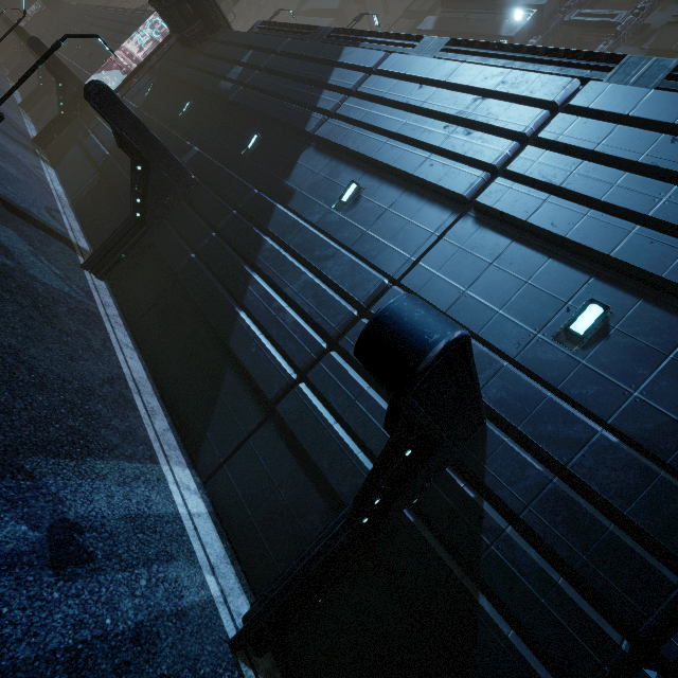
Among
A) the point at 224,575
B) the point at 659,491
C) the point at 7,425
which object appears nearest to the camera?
the point at 659,491

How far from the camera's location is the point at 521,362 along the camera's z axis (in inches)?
223

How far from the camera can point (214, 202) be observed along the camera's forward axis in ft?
36.6

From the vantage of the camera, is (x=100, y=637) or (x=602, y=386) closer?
(x=100, y=637)

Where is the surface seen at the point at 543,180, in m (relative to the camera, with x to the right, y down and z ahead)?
(4.00, -3.09, 6.62)

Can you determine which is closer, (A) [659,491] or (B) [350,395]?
(A) [659,491]

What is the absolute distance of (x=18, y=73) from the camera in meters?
38.7

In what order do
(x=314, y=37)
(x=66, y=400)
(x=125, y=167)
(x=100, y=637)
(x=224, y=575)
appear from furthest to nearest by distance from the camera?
(x=125, y=167) > (x=314, y=37) > (x=66, y=400) > (x=224, y=575) > (x=100, y=637)

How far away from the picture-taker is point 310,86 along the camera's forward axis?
38.2 ft

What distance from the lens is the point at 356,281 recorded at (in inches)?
295

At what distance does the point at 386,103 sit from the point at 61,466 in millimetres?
11297

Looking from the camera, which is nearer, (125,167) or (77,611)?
(77,611)

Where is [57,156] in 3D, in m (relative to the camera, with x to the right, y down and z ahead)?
(-17.54, -11.40, 21.14)

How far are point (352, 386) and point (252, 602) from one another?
4.06 meters

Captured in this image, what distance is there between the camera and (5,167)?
1379 centimetres

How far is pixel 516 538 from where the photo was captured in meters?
4.63

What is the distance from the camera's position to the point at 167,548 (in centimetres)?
538

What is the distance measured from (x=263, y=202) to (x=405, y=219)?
14.9 ft

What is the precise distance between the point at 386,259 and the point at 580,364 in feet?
13.9

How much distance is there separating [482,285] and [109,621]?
24.3 feet

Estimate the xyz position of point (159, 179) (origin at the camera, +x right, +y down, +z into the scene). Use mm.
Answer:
(-5971, -5302, 11273)

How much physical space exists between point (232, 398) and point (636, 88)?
1044 cm

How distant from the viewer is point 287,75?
41.9 ft
